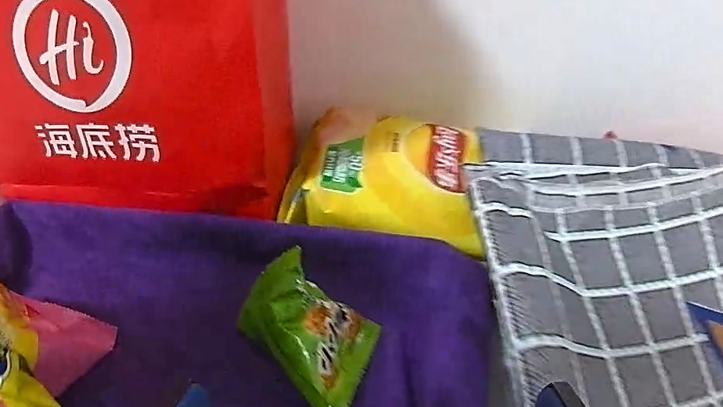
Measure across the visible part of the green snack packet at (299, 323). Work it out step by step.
True size ≈ 7.9 cm
Edges: (255, 280), (360, 382)
Apparent size = √((360 - 255)² + (382 - 280)²) = 146 px
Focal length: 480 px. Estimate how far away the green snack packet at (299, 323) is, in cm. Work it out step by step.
Depth = focal length × true size / apparent size = 480 × 7.9 / 146 = 26.0 cm
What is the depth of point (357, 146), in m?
0.323
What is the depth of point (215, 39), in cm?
20.6
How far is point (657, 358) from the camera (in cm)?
25.5
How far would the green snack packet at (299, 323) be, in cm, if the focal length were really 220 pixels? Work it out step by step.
Depth = focal length × true size / apparent size = 220 × 7.9 / 146 = 11.9 cm
